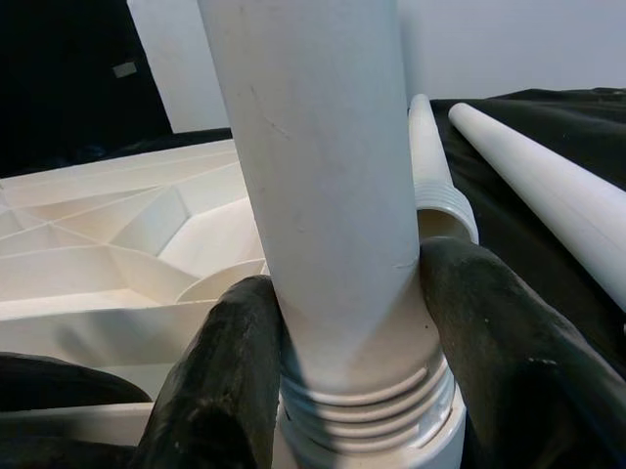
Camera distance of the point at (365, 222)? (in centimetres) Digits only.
7.6
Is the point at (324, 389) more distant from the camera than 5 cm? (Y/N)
Y.
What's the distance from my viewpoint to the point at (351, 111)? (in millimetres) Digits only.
69
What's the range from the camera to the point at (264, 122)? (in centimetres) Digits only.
6.9
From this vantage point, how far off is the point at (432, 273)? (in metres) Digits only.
0.086
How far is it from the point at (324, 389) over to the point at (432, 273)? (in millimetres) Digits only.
36
